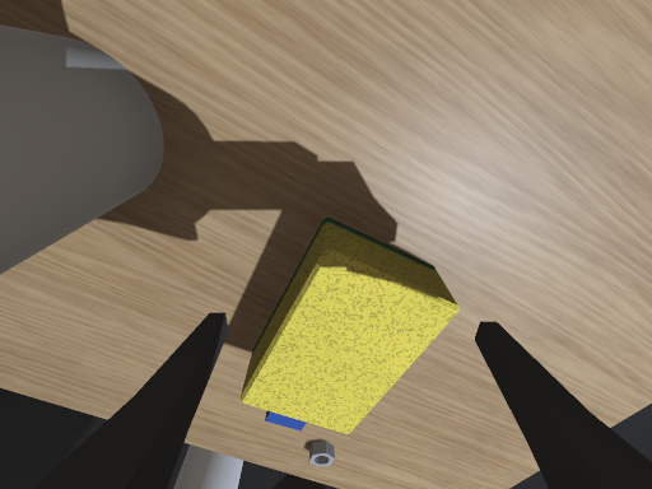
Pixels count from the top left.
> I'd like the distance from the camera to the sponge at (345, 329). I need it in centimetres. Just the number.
15.1
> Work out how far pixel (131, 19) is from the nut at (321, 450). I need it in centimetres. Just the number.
30.4
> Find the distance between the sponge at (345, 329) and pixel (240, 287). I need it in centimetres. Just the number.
7.3
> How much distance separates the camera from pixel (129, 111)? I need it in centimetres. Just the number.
12.1
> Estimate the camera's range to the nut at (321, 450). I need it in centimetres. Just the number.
25.4
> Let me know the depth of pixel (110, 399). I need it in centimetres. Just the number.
23.4
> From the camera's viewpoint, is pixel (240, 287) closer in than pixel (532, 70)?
no
